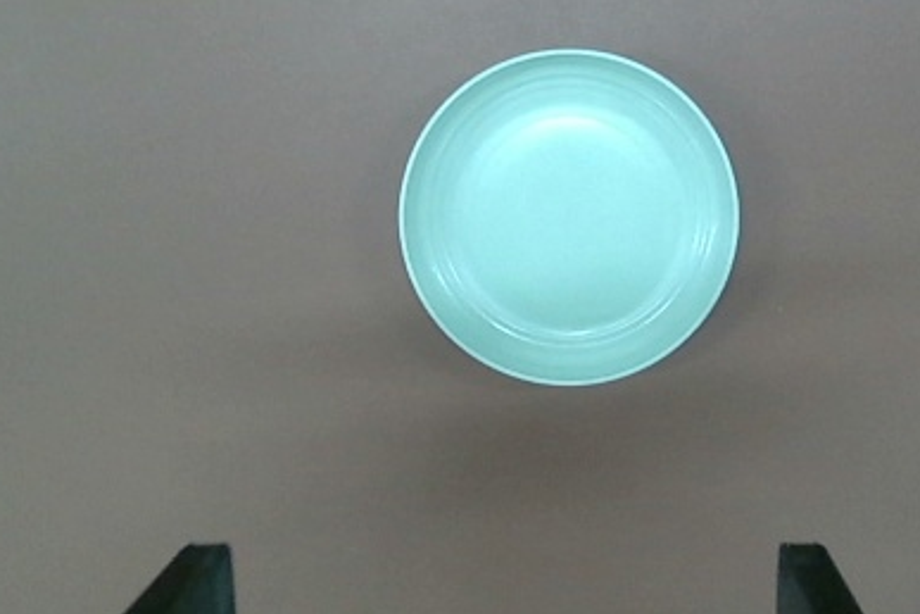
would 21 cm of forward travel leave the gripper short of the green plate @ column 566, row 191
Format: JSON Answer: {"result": true}
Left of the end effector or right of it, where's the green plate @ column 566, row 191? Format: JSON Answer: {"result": "right"}
